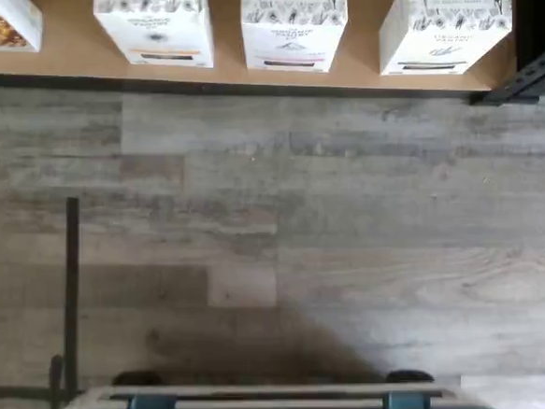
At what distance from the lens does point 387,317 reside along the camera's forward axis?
34.25 inches

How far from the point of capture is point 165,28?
2.263ft

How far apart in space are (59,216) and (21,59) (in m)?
0.236

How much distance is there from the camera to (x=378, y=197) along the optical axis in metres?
0.885

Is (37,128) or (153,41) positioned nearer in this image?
(153,41)

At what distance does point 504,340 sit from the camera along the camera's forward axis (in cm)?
87.2

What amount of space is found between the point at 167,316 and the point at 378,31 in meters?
0.532

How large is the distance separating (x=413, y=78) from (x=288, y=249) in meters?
0.317

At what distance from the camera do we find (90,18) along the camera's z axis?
0.828m

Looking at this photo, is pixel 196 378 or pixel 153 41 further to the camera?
pixel 196 378

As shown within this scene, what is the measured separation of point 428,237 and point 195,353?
1.324 feet

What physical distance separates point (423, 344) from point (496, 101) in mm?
393

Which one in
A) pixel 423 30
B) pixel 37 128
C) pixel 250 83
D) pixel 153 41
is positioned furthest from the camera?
pixel 37 128

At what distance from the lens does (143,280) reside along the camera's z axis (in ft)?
2.863

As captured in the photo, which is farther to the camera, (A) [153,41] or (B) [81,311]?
(B) [81,311]

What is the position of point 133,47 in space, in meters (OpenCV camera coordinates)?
(-0.184, -0.207, 0.753)

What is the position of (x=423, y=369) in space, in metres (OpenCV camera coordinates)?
(0.233, 0.254, 0.865)

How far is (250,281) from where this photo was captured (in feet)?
2.862

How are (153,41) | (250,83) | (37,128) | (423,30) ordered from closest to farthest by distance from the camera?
(423,30) → (153,41) → (250,83) → (37,128)

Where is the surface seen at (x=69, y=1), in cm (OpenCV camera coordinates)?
(-29.3, -29.4, 83.1)

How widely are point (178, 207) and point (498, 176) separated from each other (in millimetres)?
508

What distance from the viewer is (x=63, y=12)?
82.9 centimetres

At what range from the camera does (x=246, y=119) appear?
0.895 m
